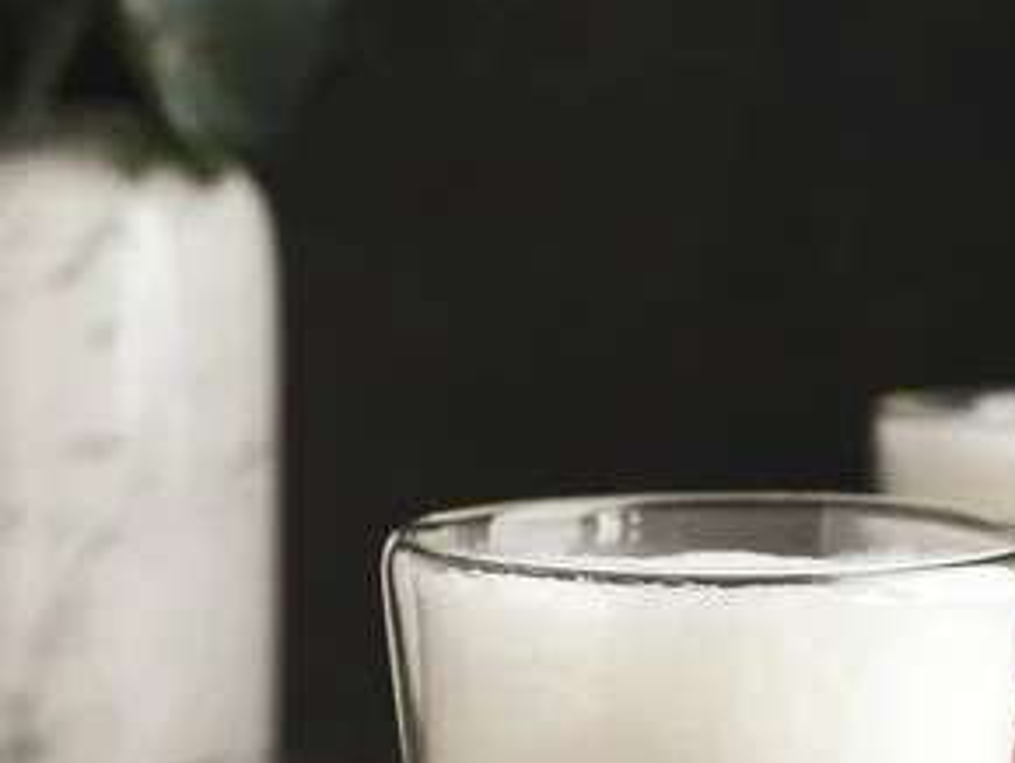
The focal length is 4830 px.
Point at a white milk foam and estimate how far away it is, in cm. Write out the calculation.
Pixel: (726, 701)
Edges: (425, 701), (1013, 694)
Size in the image = √((1013 − 425)² + (701 − 694)²) = 588 px
True size ≈ 7.4 cm
Distance = focal length × true size ÷ size in the image = 4830 × 7.4 ÷ 588 = 60.8 cm
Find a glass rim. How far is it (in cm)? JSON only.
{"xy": [722, 575], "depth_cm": 60.7}
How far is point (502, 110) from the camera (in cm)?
104.9
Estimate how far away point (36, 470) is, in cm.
92.8
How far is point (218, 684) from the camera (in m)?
0.96
